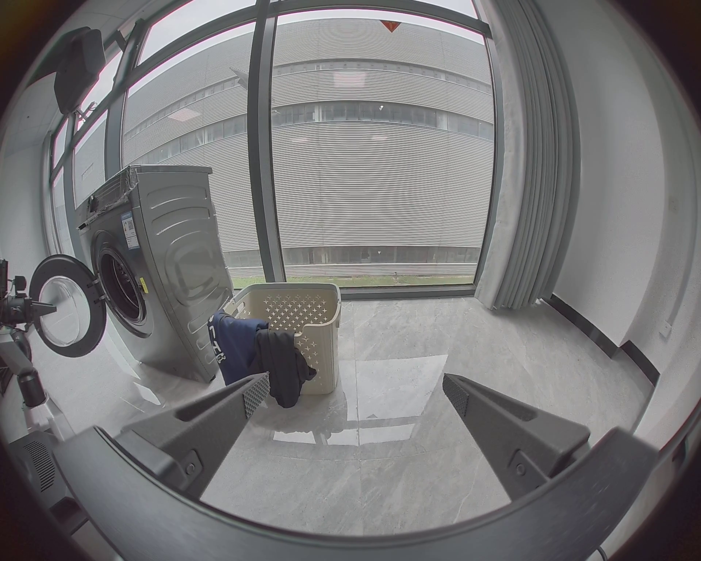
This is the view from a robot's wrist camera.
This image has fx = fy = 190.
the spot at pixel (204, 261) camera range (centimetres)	65.0
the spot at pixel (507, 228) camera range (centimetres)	87.3
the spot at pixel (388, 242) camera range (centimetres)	120.6
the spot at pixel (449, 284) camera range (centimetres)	135.2
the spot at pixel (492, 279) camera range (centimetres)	102.7
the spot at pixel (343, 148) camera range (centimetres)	95.0
